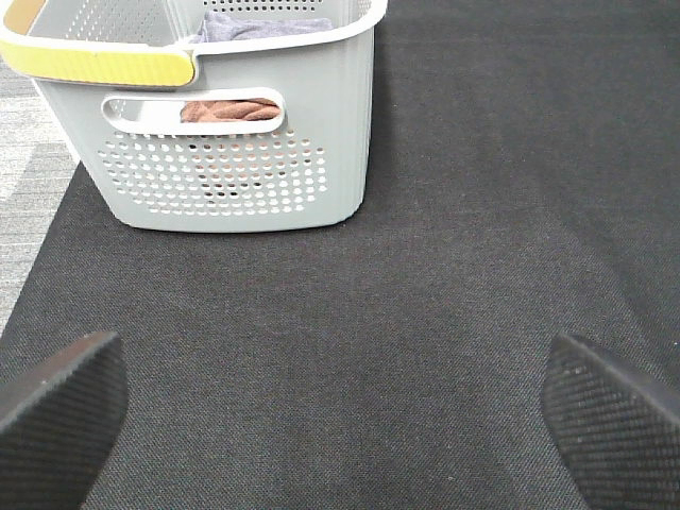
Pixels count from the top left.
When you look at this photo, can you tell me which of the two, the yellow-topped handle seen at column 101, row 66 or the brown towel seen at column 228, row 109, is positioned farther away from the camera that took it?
the brown towel
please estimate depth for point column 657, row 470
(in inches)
3.1 inches
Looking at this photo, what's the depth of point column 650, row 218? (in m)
0.422 metres
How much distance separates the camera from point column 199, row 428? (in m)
0.331 metres
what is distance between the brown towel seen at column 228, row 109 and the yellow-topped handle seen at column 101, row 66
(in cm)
10.5 centimetres
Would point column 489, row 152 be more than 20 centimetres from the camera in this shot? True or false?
true
